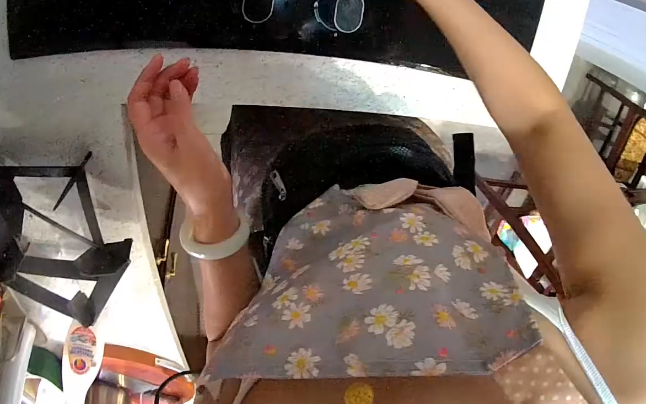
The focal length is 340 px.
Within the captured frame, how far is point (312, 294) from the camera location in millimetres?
217

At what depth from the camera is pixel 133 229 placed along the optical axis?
0.486m

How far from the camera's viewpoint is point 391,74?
0.436m

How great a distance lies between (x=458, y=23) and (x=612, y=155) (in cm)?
199.1

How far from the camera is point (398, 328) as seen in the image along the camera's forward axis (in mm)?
175

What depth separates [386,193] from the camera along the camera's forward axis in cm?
30.8

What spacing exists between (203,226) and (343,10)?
27.3 cm

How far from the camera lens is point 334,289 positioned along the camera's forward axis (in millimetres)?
216

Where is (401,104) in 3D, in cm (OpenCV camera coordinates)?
(11.3, -14.0, 46.7)

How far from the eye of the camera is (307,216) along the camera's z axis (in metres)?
0.343

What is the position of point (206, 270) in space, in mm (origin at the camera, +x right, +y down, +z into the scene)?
(-120, 72, 332)

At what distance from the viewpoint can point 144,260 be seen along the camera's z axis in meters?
0.527

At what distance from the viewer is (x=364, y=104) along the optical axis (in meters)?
0.456

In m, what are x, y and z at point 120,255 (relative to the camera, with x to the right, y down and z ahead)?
(-0.308, 0.087, 0.446)
